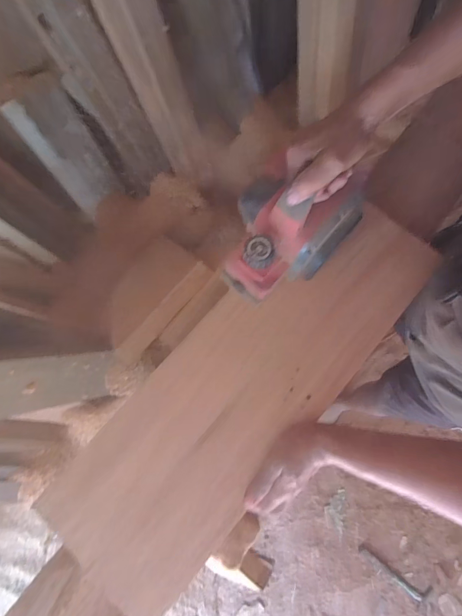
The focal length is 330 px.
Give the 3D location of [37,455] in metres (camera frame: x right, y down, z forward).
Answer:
(-0.540, 0.415, 1.002)

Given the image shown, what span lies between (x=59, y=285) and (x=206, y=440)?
702 millimetres

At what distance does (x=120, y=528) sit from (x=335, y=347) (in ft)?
1.235

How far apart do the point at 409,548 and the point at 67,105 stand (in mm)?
1654

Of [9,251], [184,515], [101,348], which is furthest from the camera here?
[101,348]

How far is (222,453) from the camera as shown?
0.469 m

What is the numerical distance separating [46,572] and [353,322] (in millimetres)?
538

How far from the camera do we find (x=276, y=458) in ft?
1.453

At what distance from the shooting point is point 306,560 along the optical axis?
43.38 inches

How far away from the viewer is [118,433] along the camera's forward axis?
1.575 ft

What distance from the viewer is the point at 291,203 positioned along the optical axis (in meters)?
0.376

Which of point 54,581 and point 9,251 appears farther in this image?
point 9,251

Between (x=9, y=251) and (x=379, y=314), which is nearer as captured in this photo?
(x=379, y=314)

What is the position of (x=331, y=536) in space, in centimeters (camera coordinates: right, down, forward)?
(33.4, 74.3, 109.4)

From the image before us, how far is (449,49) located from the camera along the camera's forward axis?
0.308m

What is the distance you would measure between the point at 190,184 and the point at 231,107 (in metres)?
0.283

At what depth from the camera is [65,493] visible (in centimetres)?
47.0

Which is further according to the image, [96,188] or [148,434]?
[96,188]

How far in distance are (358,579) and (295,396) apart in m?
1.000

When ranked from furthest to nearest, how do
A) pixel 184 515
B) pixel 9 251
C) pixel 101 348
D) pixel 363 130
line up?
pixel 101 348
pixel 9 251
pixel 184 515
pixel 363 130

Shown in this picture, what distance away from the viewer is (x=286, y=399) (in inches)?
18.68

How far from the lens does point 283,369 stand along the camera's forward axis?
1.584ft

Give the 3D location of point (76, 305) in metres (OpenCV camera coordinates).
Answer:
(-0.430, -0.009, 0.970)
